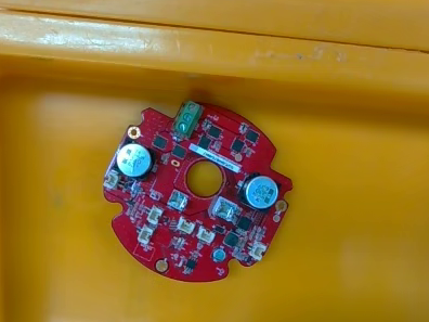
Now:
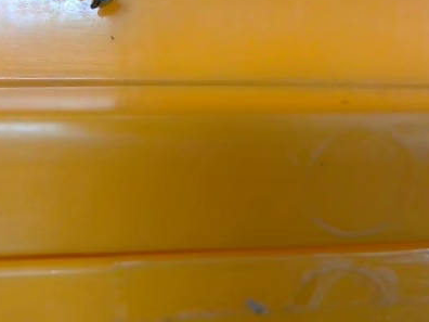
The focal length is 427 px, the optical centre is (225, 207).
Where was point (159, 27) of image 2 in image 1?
out of view
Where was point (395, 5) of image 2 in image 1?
out of view
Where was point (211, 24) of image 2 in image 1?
out of view
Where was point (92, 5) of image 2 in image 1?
out of view
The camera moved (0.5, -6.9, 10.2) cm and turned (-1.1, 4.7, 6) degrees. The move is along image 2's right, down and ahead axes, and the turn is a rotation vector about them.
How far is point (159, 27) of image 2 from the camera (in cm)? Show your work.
Match in image 1: out of view, so can't triangulate
Depth by eye ≈ 9.9 cm
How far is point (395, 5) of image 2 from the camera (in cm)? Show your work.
Match in image 1: out of view, so can't triangulate
Depth by eye ≈ 10.4 cm
